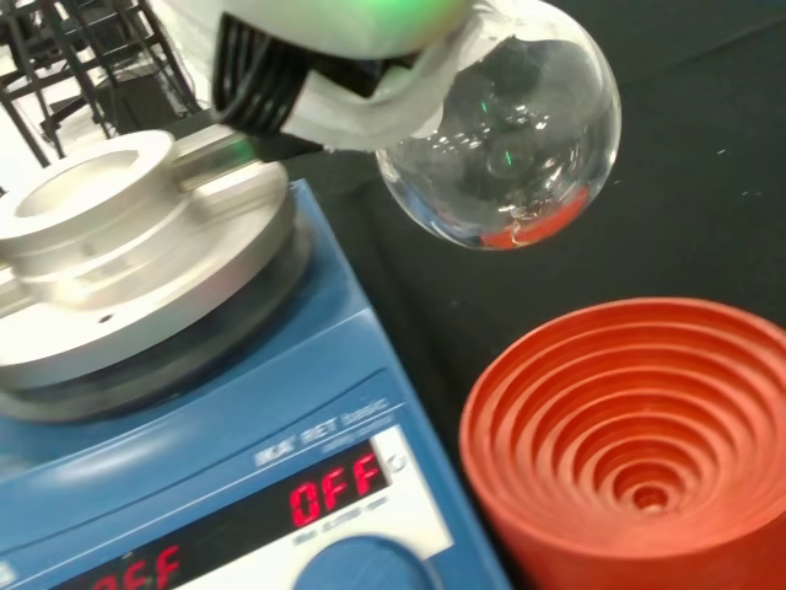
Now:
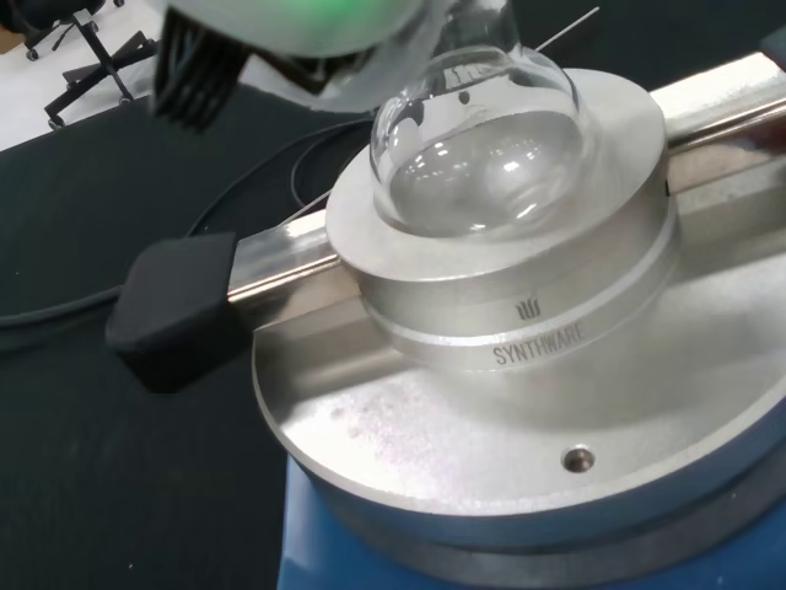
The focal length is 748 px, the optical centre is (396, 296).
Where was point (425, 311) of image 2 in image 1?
[32, 258]
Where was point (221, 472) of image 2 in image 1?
out of view
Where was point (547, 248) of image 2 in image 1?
[90, 209]
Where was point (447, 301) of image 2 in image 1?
[40, 248]
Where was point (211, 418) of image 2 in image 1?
out of view
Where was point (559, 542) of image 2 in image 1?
[103, 370]
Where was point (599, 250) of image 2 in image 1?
[126, 210]
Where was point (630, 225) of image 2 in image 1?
[146, 197]
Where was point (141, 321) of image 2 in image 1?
out of view
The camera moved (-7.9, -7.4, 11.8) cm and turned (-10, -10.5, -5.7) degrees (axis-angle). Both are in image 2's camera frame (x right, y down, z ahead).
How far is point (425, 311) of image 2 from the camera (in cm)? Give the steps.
Same point in image 1: (32, 258)
Lens distortion: small
Corrected for the turn = (32, 258) rotated by (10, 10.5, 5.7) degrees = (194, 103)
Shift in x = 194 - 425 = -231 px
Pixels from centre = 194 - 396 = -202 px
Depth = (focal length * move right - pixels from centre * move ahead) / shift = (748 * (-7.9) - (-202) * 11.8) / (-231) = (-5909.2 - (-2383.6)) / (-231) = -3525.6 / (-231) = 15.3 cm
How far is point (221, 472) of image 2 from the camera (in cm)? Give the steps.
Same point in image 1: out of view, so can't triangulate
Depth by eye ~ 32.2 cm
